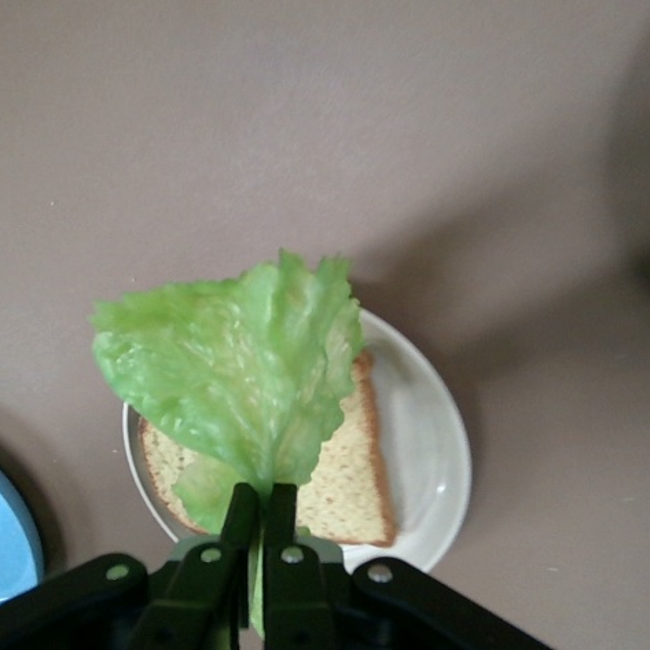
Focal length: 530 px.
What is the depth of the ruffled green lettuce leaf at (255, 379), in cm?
14.8
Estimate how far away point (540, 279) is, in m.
0.255
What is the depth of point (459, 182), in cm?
25.3
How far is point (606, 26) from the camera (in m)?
0.218
